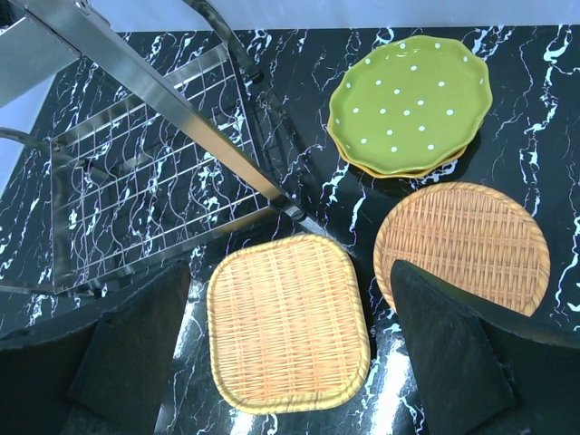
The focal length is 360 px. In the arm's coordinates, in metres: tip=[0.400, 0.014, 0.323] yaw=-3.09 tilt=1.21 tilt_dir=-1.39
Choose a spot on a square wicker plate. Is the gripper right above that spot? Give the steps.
Square wicker plate: pixel (288, 339)
Going straight down, the gripper lands at: (377, 313)
Offset right in the picture: about -0.107 m
Offset up in the picture: about -0.029 m
Picture right, in the arm's axes = (cos(yaw), sin(yaw)) = (cos(-3.09), sin(-3.09)) = (-0.999, -0.052)
Picture up, in the arm's axes = (-sin(yaw), cos(yaw)) = (0.052, -0.999)
Move = offset right * picture right + offset up * picture up = -0.107 * (-0.999, -0.052) + (-0.029) * (0.052, -0.999) = (0.105, 0.035) m
New position = tip + move = (0.400, 0.014) + (0.105, 0.035) = (0.505, 0.049) m
Length of the move = sqrt(0.105^2 + 0.035^2) = 0.111 m
Lined up (within 0.02 m)? 0.111 >= 0.02, so no
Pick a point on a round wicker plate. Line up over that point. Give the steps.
Round wicker plate: pixel (464, 231)
Going straight down, the gripper lands at: (377, 313)
Offset right in the picture: about 0.106 m
Offset up in the picture: about 0.084 m
Picture right, in the arm's axes = (cos(yaw), sin(yaw)) = (cos(-3.09), sin(-3.09)) = (-0.999, -0.052)
Picture up, in the arm's axes = (-sin(yaw), cos(yaw)) = (0.052, -0.999)
Move = offset right * picture right + offset up * picture up = 0.106 * (-0.999, -0.052) + 0.084 * (0.052, -0.999) = (-0.102, -0.089) m
New position = tip + move = (0.400, 0.014) + (-0.102, -0.089) = (0.298, -0.075) m
Length of the move = sqrt((-0.102)^2 + (-0.089)^2) = 0.135 m
Lined up before moving (within 0.02 m)? 0.135 >= 0.02, so no
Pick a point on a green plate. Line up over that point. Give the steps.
Green plate: pixel (413, 101)
Going straight down, the gripper lands at: (377, 313)
Offset right in the picture: about 0.071 m
Offset up in the picture: about 0.257 m
Picture right, in the arm's axes = (cos(yaw), sin(yaw)) = (cos(-3.09), sin(-3.09)) = (-0.999, -0.052)
Picture up, in the arm's axes = (-sin(yaw), cos(yaw)) = (0.052, -0.999)
Move = offset right * picture right + offset up * picture up = 0.071 * (-0.999, -0.052) + 0.257 * (0.052, -0.999) = (-0.058, -0.260) m
New position = tip + move = (0.400, 0.014) + (-0.058, -0.260) = (0.342, -0.246) m
Length of the move = sqrt((-0.058)^2 + (-0.260)^2) = 0.266 m
Lined up before moving (within 0.02 m)? 0.266 >= 0.02, so no
